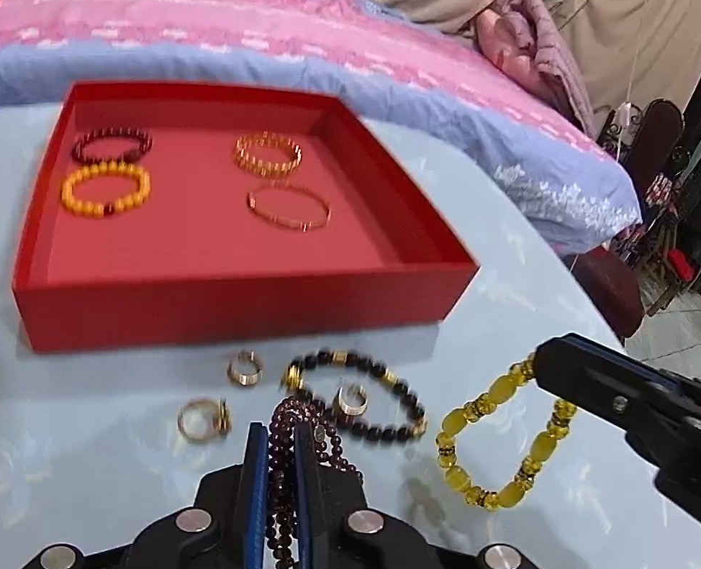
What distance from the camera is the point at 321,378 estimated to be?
0.223 metres

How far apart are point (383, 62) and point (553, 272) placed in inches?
16.86

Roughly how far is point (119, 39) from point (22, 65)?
0.122 m

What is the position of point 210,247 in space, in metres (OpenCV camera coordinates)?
(-0.085, -0.023, 0.262)

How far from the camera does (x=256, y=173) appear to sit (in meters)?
0.336

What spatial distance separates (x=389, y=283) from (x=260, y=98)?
0.234m

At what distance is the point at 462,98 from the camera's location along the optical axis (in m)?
0.639

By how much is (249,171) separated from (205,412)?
0.212 metres

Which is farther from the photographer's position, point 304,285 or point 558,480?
point 558,480

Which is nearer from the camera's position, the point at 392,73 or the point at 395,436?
the point at 395,436

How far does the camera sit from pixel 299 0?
878mm

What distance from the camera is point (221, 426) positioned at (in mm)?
182

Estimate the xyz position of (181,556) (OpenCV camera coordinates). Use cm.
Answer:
(-2.7, 4.6, 6.1)

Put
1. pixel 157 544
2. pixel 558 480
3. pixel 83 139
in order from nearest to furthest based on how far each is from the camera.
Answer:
pixel 157 544
pixel 558 480
pixel 83 139

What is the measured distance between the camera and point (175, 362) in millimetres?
199

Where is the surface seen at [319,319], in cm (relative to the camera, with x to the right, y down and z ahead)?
(-1.6, 1.8, 22.8)

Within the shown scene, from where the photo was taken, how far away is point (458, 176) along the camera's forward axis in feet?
1.529

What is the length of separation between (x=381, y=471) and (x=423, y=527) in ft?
0.113

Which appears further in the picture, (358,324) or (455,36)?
(455,36)

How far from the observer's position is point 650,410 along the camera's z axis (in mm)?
99

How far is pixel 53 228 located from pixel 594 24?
154.6cm

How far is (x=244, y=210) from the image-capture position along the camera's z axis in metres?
0.299

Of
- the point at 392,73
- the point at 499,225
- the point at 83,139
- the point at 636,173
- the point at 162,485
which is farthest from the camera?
the point at 636,173
